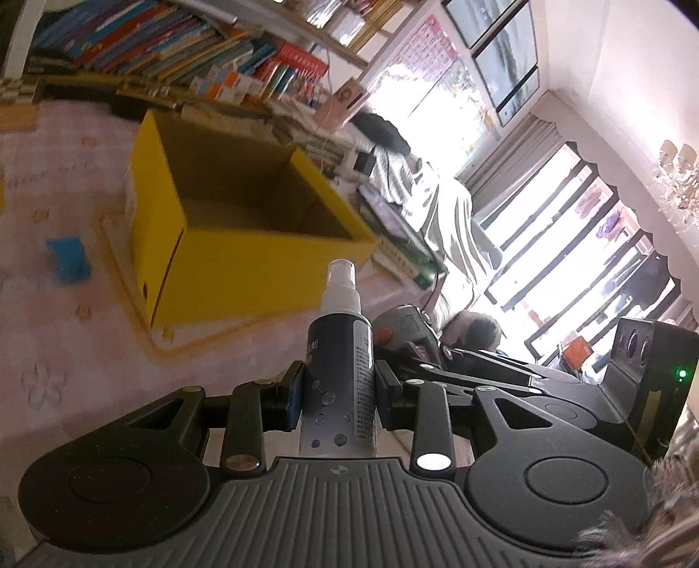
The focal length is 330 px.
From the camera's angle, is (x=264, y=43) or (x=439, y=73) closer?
(x=264, y=43)

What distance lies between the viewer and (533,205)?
348.2 cm

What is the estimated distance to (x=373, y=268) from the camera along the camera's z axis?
0.617m

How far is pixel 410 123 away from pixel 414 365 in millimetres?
2047

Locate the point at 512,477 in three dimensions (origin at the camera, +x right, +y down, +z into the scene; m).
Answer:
(0.035, 0.037, 0.051)

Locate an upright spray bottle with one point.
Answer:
[341,363]

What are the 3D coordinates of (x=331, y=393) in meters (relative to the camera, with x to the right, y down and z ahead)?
(-0.002, 0.036, 0.112)

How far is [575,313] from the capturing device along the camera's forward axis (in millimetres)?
3427

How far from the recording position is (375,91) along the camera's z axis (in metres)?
1.423

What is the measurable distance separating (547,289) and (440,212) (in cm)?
229.3

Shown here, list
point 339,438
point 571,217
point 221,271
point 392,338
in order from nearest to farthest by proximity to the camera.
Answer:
point 339,438 → point 392,338 → point 221,271 → point 571,217

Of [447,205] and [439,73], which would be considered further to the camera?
[447,205]

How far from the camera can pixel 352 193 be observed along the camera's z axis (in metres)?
0.779

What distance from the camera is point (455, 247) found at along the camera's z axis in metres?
2.639

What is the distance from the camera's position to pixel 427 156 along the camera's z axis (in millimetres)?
2380

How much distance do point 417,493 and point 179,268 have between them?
22.7cm

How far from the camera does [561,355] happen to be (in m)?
3.140

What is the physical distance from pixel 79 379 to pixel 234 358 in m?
0.152
